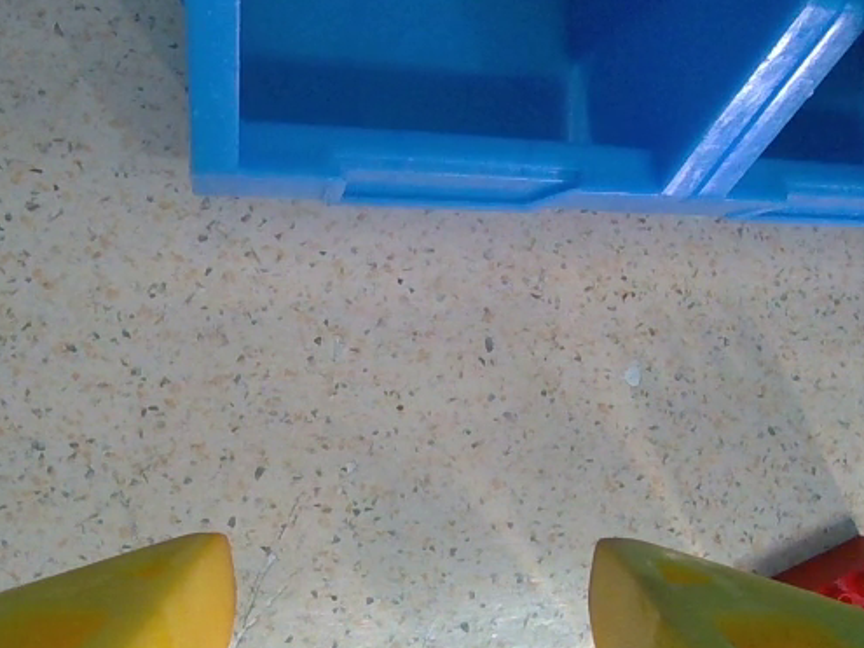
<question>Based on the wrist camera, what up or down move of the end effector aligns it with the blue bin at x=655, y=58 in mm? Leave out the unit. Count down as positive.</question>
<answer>-50</answer>
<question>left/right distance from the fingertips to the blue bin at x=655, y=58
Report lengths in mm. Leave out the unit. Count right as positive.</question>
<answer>78</answer>
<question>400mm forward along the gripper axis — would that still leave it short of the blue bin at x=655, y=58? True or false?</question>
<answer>False</answer>
